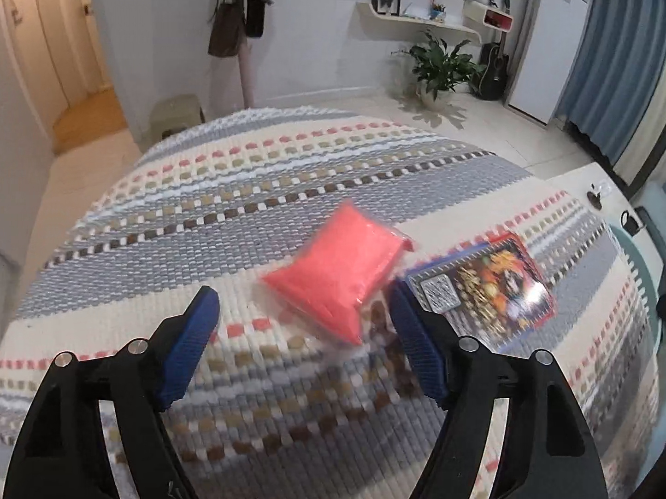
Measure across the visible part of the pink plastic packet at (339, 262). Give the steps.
Real size: about 5.8 cm
Opposite edges: (306, 319), (368, 215)
Size in the image = sqrt((368 - 306)^2 + (319 - 215)^2) = 121 px
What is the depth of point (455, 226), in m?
0.168
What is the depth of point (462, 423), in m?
0.044
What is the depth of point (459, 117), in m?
1.664
